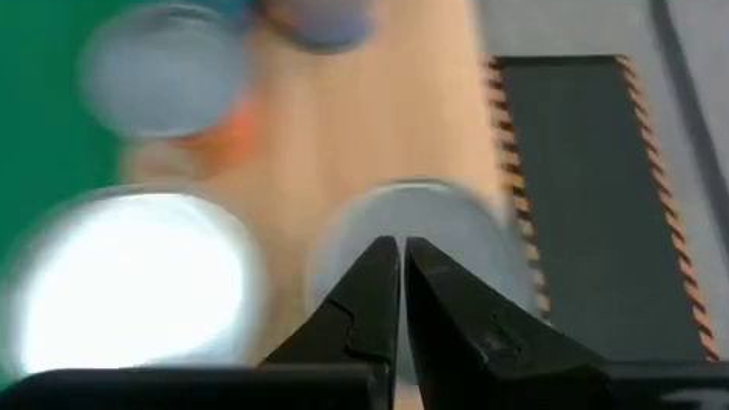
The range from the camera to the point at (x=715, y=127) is 1.55 meters.
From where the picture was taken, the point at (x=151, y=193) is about 0.15 meters away.
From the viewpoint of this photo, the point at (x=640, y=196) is 1.38 meters away.
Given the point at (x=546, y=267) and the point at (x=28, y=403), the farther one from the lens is the point at (x=546, y=267).
